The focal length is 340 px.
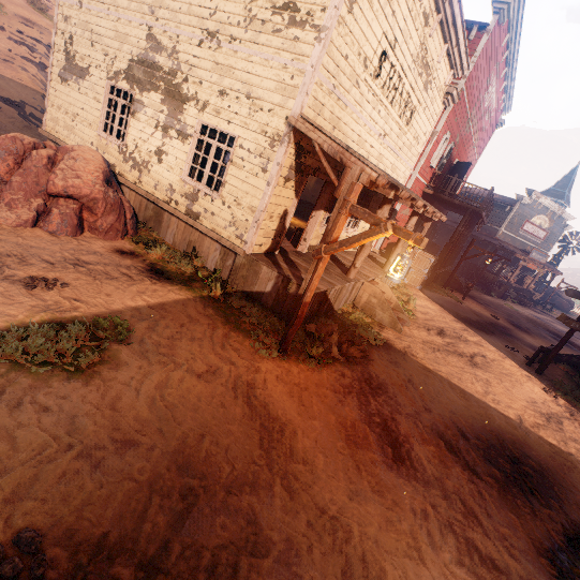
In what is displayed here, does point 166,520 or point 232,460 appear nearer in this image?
point 166,520

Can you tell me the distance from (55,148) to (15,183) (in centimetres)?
155

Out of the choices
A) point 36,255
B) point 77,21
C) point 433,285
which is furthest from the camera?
point 433,285

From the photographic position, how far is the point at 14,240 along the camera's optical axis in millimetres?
6534

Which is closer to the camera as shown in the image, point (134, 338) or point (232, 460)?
point (232, 460)

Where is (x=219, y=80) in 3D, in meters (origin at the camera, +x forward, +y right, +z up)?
(8.28, -1.69, 4.92)

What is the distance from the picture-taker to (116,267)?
7.24 meters

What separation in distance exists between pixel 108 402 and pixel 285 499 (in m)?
2.38

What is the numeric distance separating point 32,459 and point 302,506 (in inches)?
110

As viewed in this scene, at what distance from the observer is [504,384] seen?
10.2m

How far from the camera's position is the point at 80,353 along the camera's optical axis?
455 centimetres

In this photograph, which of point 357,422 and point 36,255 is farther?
point 36,255

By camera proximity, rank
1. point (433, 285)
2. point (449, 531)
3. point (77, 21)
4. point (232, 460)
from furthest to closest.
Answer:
point (433, 285), point (77, 21), point (449, 531), point (232, 460)

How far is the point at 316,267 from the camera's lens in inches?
241

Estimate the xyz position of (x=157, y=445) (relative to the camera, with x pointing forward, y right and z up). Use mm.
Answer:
(3743, -1508, -1763)

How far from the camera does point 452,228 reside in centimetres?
3372

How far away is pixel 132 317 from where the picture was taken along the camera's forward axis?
5.78 metres

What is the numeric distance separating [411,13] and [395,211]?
30.8ft

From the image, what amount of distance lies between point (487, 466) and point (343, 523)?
143 inches

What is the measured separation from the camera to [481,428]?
7.22 meters

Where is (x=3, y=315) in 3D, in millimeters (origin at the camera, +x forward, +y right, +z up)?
(4584, -3971, -363)

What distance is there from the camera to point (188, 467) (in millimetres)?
3651

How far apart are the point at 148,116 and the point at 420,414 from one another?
1013 cm
